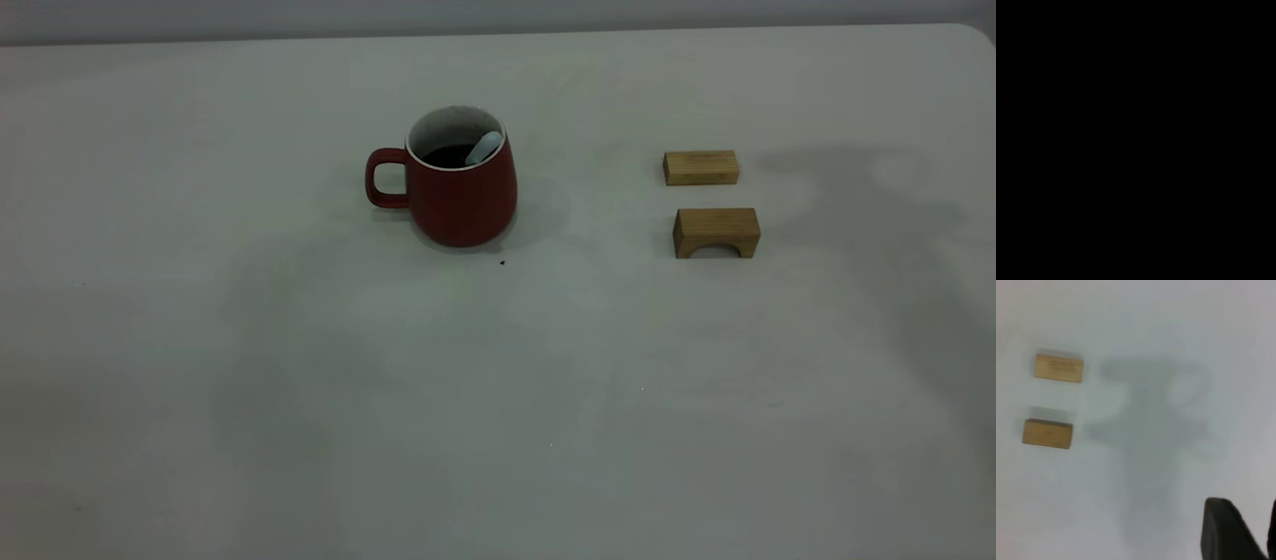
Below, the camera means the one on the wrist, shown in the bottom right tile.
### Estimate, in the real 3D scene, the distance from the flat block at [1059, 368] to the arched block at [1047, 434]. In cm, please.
It comes to 8.8 cm.

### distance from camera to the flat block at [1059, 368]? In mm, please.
It's roughly 476 mm from the lens.

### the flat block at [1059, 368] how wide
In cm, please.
Maybe 3.1 cm.

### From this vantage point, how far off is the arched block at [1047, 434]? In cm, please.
Its depth is about 46.6 cm.

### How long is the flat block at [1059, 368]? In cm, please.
It's 6.4 cm long.

